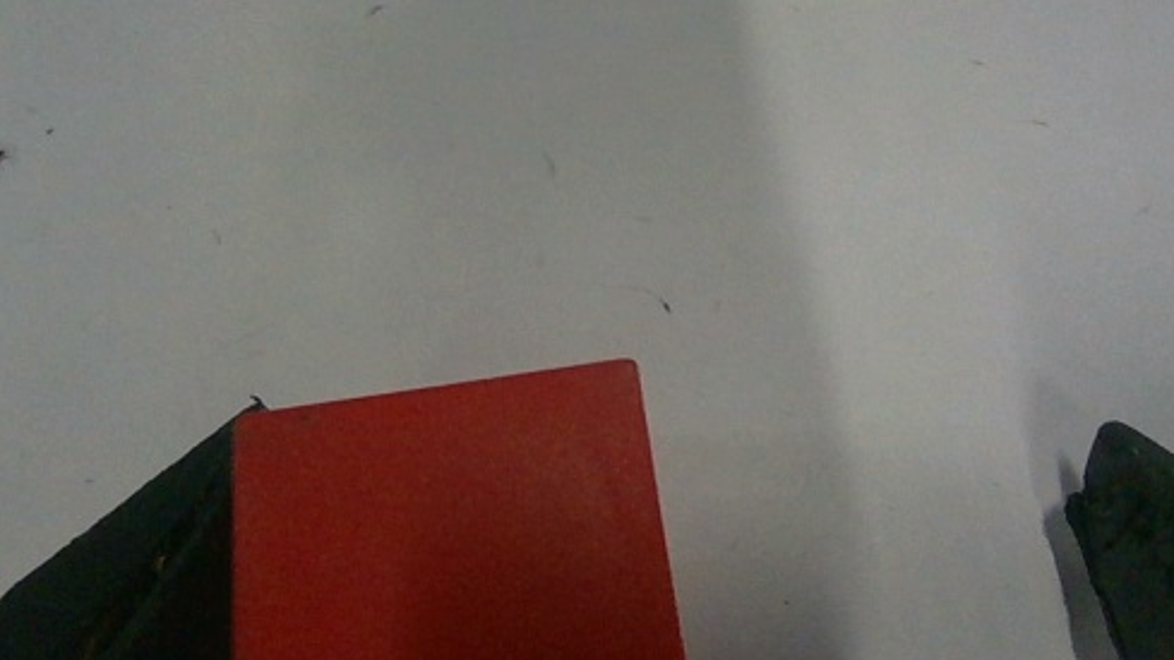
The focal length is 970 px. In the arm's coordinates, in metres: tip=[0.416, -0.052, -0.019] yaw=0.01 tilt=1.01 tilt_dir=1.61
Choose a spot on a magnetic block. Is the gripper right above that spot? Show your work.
Magnetic block: pixel (447, 579)
Going straight down, the gripper lands at: (681, 463)
Gap right in the picture ≈ -0.019 m
Gap up in the picture ≈ -0.017 m
Picture right, in the arm's axes = (cos(yaw), sin(yaw)) = (cos(0.01), sin(0.01)) = (1.000, 0.010)
Picture up, in the arm's axes = (-sin(yaw), cos(yaw)) = (-0.010, 1.000)
Move = gap right × picture right + gap up × picture up = -0.019 × (1.000, 0.010) + (-0.017) × (-0.010, 1.000) = (-0.019, -0.017) m
Goal = tip + move = (0.416, -0.052) + (-0.019, -0.017) = (0.397, -0.069) m
Length of the move = √((-0.019)² + (-0.017)²) = 0.025 m
Lined up (within 0.02 m)? 0.025 ≥ 0.02, so no
